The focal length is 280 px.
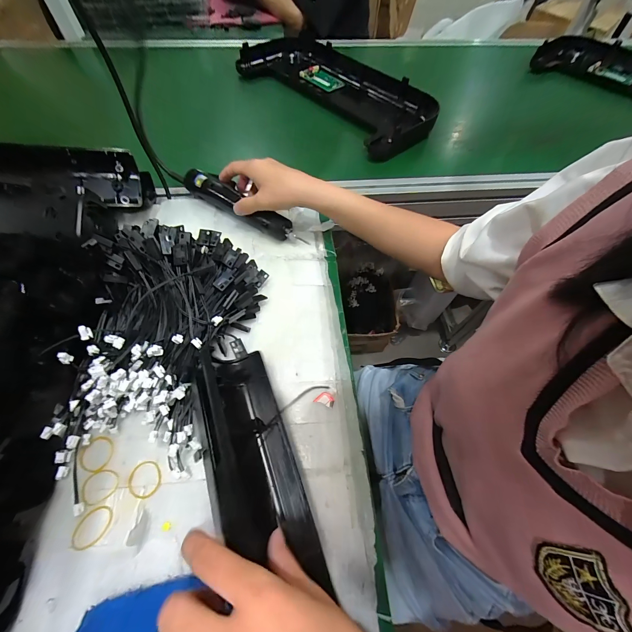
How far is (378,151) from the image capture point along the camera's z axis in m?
0.521

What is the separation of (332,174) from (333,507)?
2.291ft

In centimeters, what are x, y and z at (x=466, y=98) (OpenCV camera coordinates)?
(50.0, -72.4, 94.0)

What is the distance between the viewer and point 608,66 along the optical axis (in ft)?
2.309

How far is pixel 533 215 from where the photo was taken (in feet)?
0.765

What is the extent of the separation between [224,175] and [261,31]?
0.723m

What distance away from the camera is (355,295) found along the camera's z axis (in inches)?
42.78

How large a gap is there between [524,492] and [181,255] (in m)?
0.370

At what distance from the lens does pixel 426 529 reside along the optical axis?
362mm

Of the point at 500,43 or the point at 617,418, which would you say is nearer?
the point at 617,418

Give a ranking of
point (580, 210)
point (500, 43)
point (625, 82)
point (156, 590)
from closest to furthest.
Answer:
point (580, 210) < point (156, 590) < point (625, 82) < point (500, 43)

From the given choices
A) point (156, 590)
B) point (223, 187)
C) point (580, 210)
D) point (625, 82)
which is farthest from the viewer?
point (625, 82)

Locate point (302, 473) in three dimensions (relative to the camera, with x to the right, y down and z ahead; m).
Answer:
(-0.013, 0.152, 0.274)

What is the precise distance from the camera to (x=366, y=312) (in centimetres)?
109.1

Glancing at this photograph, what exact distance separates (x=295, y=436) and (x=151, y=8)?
1.181 m

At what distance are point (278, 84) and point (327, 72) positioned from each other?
0.122 metres

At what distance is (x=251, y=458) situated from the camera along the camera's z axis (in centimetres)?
24.7

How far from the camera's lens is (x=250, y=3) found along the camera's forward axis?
86.1 centimetres

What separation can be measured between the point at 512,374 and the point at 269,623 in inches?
8.80

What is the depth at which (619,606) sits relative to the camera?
15.4 cm

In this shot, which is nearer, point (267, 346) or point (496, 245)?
point (496, 245)

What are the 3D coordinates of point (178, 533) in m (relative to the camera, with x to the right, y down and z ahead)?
(-0.121, 0.191, 0.248)
